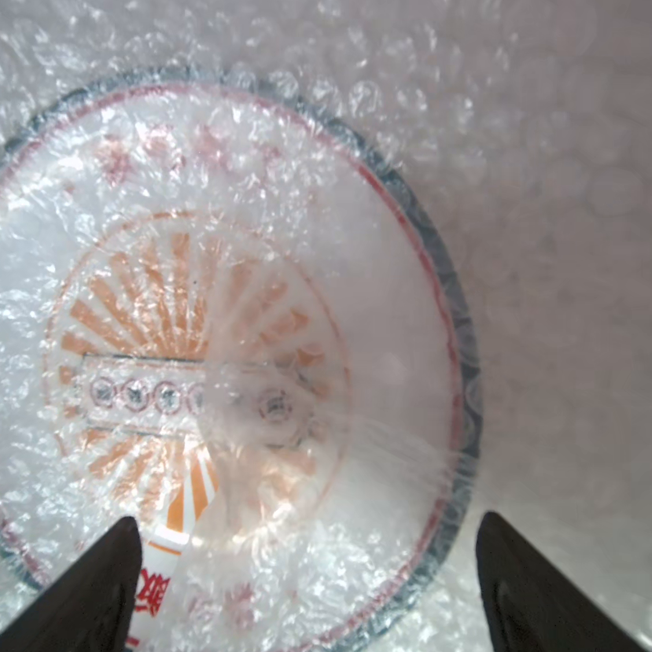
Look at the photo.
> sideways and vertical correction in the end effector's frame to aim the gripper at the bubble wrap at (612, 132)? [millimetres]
It's 86 mm to the right and 84 mm up in the gripper's frame.
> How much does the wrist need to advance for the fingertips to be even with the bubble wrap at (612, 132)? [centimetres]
Something like 5.7 cm.
